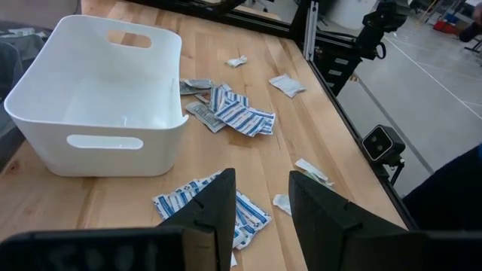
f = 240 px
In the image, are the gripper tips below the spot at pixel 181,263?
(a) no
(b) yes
a
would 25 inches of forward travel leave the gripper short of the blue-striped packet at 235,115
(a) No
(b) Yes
a
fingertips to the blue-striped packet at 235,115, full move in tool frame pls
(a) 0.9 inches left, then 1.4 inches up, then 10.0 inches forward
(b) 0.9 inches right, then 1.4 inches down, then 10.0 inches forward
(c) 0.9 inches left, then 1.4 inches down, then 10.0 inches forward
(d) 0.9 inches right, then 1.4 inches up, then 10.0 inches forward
c
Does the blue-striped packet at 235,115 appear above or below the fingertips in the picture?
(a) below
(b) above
b
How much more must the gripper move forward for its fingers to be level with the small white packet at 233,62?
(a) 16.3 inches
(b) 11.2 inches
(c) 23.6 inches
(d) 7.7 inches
a
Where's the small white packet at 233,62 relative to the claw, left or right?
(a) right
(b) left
b
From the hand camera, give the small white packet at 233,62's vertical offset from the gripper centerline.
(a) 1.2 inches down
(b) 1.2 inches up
b
